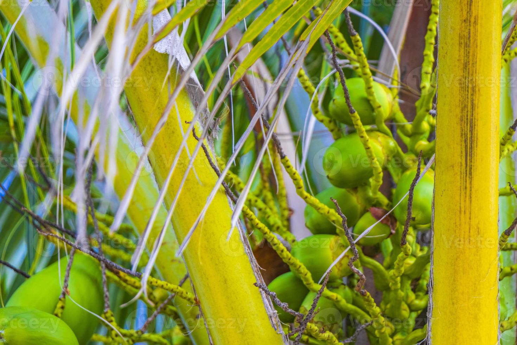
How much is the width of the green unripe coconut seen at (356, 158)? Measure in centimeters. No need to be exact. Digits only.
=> 8
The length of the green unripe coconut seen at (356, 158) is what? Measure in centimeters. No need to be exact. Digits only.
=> 12
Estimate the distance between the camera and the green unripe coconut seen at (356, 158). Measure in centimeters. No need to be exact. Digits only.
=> 118
